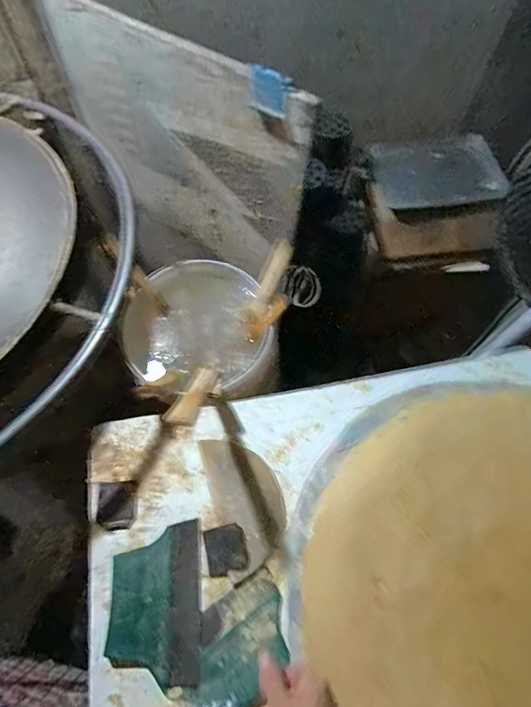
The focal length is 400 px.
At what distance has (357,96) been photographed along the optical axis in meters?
1.06

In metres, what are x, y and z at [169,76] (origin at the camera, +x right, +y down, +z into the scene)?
(-0.175, -0.508, 0.722)

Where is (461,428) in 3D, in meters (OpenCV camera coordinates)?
(0.301, 0.115, 0.607)

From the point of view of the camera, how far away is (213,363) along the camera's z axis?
0.73m

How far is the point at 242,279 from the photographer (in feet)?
2.56

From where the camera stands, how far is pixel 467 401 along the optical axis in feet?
2.08

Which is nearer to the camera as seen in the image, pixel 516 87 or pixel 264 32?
pixel 264 32

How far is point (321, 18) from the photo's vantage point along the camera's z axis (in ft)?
3.00

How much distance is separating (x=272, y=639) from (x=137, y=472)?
0.31 metres

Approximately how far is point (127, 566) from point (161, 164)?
806 mm

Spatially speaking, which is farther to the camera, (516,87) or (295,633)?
(516,87)

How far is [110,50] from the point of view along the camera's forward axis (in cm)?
74.4

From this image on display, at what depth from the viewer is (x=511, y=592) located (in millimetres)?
522

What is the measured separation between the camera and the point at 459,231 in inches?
40.07

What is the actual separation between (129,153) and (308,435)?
75.7 centimetres

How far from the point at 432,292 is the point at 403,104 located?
0.52 meters

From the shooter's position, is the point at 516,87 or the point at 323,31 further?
the point at 516,87

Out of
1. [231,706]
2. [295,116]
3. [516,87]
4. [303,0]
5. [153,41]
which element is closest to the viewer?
[231,706]

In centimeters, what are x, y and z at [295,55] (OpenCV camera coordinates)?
(7.2, -72.3, 95.8)

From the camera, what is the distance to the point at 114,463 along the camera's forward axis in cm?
63.5

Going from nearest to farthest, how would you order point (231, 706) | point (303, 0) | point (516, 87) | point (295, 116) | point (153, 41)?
point (231, 706)
point (295, 116)
point (153, 41)
point (303, 0)
point (516, 87)

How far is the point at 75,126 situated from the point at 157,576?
0.91 meters

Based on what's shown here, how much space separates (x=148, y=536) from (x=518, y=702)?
0.52 m
